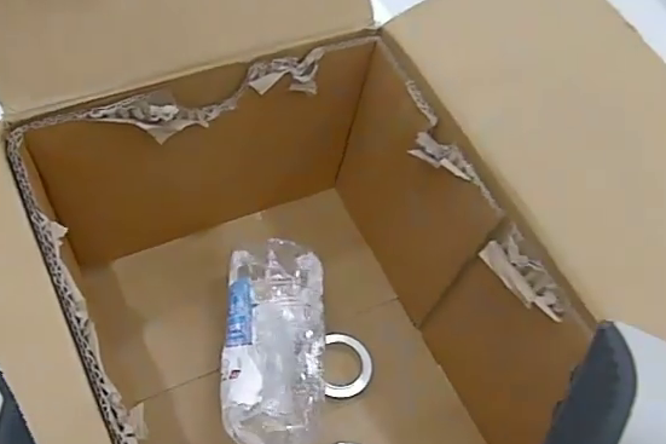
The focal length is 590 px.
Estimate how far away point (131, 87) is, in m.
0.32
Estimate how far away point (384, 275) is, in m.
0.47
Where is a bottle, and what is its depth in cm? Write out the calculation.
Pixel: (272, 356)
Edge pixels: (220, 373), (323, 373)
Size in the image = 323 - 220 = 103 px
Real size ~ 6.5 cm
Distance from the camera = focal length * real size / size in the image = 590 * 6.5 / 103 = 37.2 cm
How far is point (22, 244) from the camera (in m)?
0.27
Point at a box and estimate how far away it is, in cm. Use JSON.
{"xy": [498, 173], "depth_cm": 32.4}
